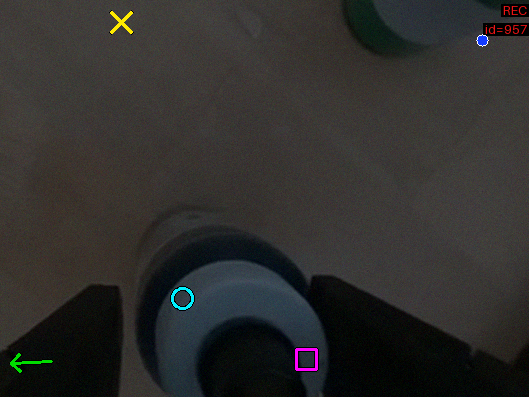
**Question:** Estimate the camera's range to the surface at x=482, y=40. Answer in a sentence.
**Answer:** In this image, the depth of the surface at x=482, y=40 is roughly 19.7 cm.

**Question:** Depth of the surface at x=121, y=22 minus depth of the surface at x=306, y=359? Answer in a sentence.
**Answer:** Relative to the camera, the surface at x=121, y=22 is deeper than the surface at x=306, y=359 by 8.2 cm.

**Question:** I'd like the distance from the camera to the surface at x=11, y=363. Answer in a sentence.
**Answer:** Measured from the camera, the surface at x=11, y=363 is 6.6 cm away.

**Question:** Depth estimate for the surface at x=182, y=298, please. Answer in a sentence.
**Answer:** The camera sees the surface at x=182, y=298 at a depth of 9.1 cm.

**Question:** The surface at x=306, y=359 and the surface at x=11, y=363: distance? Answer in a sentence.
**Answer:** The actual distance between the surface at x=306, y=359 and the surface at x=11, y=363 is close to 4.5 cm.

